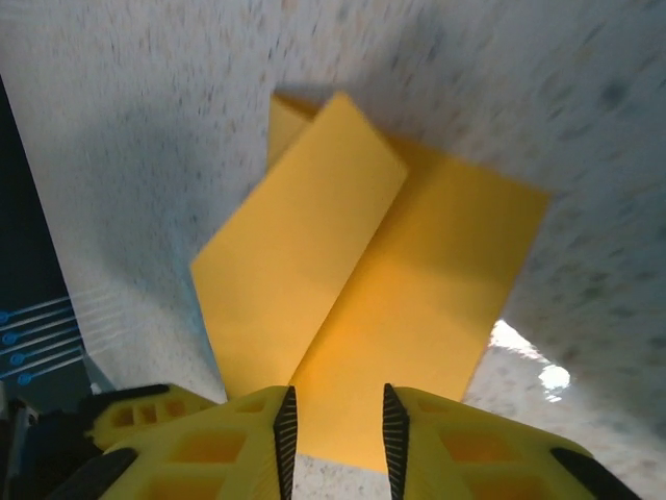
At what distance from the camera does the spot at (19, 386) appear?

652 millimetres

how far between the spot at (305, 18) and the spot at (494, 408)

124 millimetres

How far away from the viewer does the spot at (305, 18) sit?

121 millimetres

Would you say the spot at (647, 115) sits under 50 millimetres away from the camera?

no

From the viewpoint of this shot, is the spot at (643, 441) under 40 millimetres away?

no

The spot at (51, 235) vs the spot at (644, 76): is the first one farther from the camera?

yes

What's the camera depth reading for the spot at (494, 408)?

109 millimetres

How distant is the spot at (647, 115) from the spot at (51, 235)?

730 millimetres

